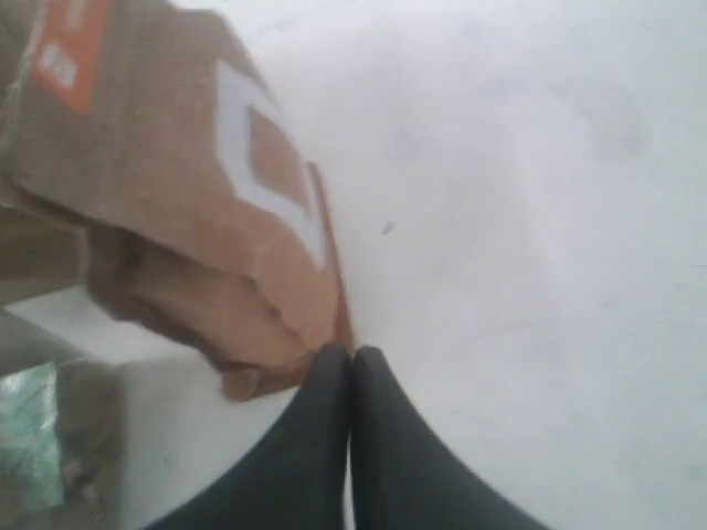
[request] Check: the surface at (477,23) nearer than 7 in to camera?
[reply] no
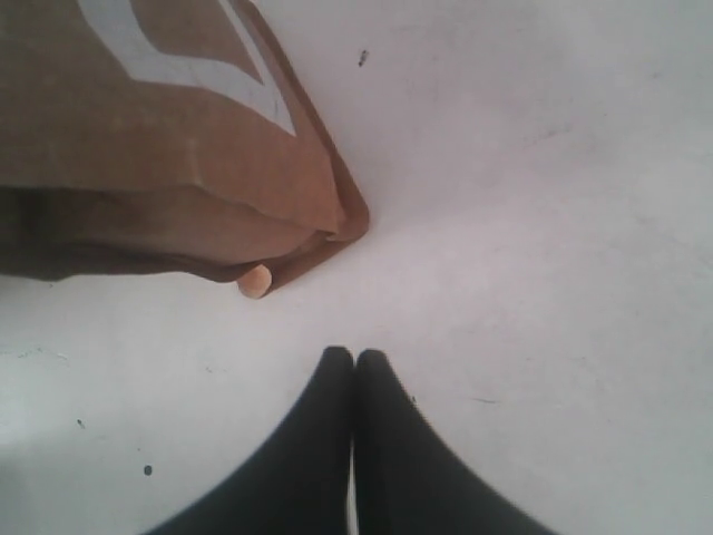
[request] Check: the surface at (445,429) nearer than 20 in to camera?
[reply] yes
